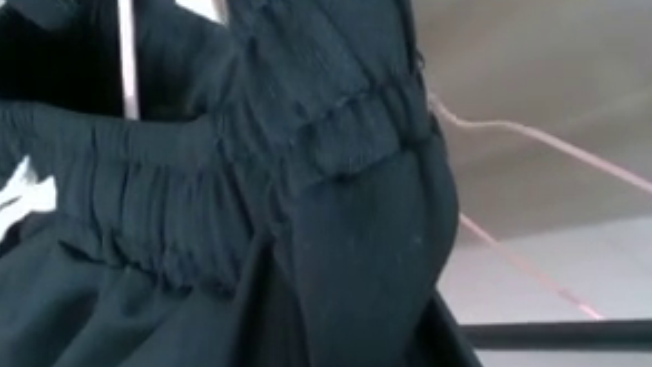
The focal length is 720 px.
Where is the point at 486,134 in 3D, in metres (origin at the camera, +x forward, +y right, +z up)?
(0.813, 0.174, 0.051)

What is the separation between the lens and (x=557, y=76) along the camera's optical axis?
71.9cm

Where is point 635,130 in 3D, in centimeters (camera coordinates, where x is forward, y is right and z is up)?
(66.3, 27.3, 4.5)

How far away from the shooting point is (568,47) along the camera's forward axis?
700 millimetres

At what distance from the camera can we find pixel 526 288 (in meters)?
0.800

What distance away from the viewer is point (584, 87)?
2.283 feet

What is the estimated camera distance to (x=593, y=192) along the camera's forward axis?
0.712 m

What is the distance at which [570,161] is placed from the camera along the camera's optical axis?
72.7 centimetres

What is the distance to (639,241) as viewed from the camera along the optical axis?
2.229 ft

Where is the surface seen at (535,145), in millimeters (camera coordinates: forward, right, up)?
(761, 213, 37)

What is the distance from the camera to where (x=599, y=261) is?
718mm

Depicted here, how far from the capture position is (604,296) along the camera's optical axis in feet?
2.361
